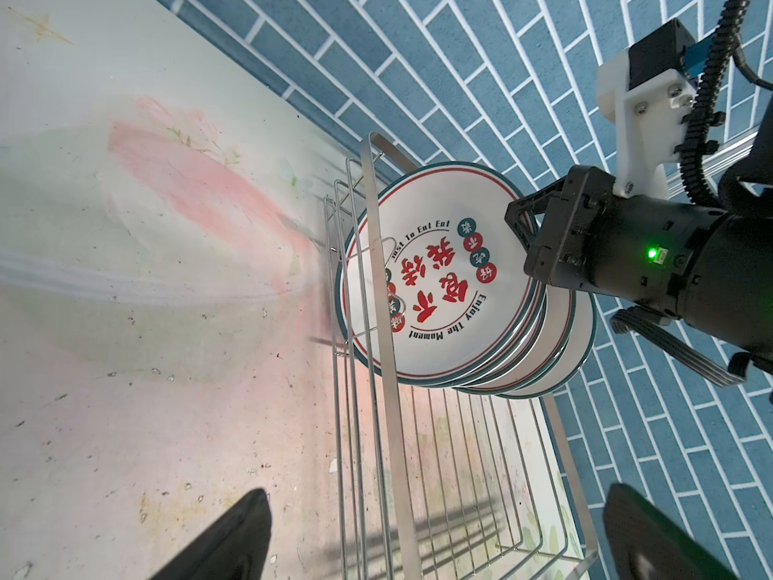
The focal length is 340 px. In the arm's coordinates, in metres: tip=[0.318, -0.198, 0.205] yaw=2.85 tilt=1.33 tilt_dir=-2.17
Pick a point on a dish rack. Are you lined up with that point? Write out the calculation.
Dish rack: at (451, 474)
Spot straight below the gripper: (144, 564)
Error right in the image ≈ 0.275 m
Error up in the image ≈ 0.101 m
Image right, in the arm's axes = (cos(yaw), sin(yaw)) = (cos(2.85), sin(2.85)) = (-0.958, 0.287)
Image up, in the arm's axes = (-sin(yaw), cos(yaw)) = (-0.287, -0.958)
Move = error right × image right + error up × image up = 0.275 × (-0.958, 0.287) + 0.101 × (-0.287, -0.958) = (-0.292, -0.018) m
Target = tip + move = (0.318, -0.198) + (-0.292, -0.018) = (0.026, -0.216) m
Distance to move = √((-0.292)² + (-0.018)²) = 0.293 m
Lined up (within 0.02 m)? 0.293 ≥ 0.02, so no
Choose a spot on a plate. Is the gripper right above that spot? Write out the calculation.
Plate: at (465, 298)
Spot straight below the gripper: (144, 564)
Error right in the image ≈ 0.130 m
Error up in the image ≈ 0.194 m
Image right, in the arm's axes = (cos(yaw), sin(yaw)) = (cos(2.85), sin(2.85)) = (-0.958, 0.287)
Image up, in the arm's axes = (-sin(yaw), cos(yaw)) = (-0.287, -0.958)
Move = error right × image right + error up × image up = 0.130 × (-0.958, 0.287) + 0.194 × (-0.287, -0.958) = (-0.180, -0.149) m
Target = tip + move = (0.318, -0.198) + (-0.180, -0.149) = (0.138, -0.347) m
Distance to move = √((-0.180)² + (-0.149)²) = 0.234 m
Lined up (within 0.02 m)? 0.234 ≥ 0.02, so no
